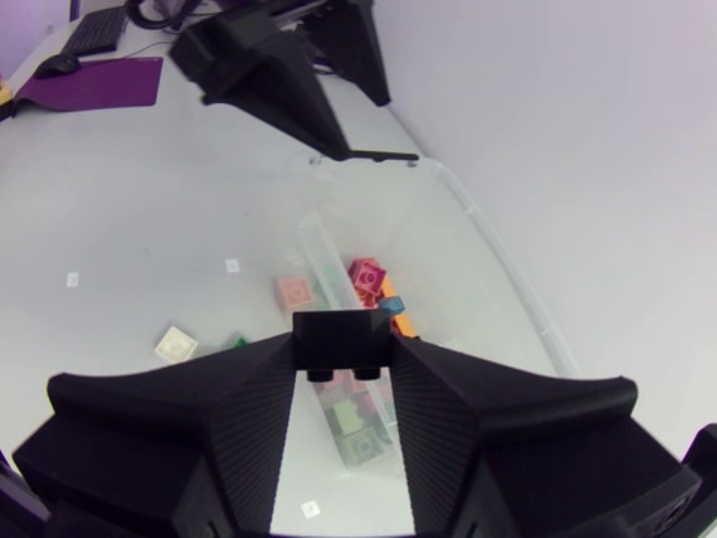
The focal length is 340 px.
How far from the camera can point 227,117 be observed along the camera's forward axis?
544 millimetres

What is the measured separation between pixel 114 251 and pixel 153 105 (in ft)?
1.109

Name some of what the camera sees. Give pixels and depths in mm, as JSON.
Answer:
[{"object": "black brick", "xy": [338, 336], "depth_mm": 101}]

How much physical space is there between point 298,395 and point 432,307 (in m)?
0.172

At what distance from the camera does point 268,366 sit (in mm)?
73

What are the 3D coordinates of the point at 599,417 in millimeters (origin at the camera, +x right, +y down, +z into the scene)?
(38, 24, 40)

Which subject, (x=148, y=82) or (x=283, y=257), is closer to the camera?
(x=283, y=257)

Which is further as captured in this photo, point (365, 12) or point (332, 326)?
point (365, 12)

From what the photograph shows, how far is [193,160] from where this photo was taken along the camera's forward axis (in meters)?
0.451

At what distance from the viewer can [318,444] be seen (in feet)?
1.002

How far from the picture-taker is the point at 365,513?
0.277 m

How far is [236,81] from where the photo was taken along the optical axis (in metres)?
0.143

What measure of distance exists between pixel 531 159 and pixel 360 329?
0.563 meters

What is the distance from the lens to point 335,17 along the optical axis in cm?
18.3

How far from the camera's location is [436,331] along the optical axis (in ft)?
1.203

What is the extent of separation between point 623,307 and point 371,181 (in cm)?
43.4

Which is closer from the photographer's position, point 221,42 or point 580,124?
point 221,42

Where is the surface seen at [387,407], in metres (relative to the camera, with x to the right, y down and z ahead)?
(0.017, 0.077, 0.179)
